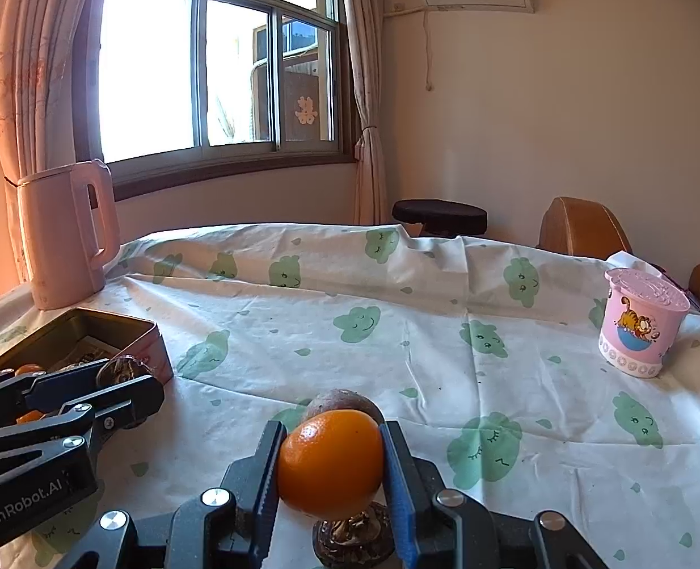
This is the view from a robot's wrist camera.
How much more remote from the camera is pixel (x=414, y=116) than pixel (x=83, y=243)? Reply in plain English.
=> About 75.1 inches further away.
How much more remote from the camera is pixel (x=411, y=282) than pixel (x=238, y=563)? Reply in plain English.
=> About 13.1 inches further away.
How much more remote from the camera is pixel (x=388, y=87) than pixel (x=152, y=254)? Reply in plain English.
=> About 72.3 inches further away.
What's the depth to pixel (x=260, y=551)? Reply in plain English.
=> Roughly 2.3 inches from the viewpoint.
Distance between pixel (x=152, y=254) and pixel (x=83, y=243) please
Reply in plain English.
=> ~4.6 inches
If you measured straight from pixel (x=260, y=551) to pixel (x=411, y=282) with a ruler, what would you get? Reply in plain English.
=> It comes to 13.5 inches.
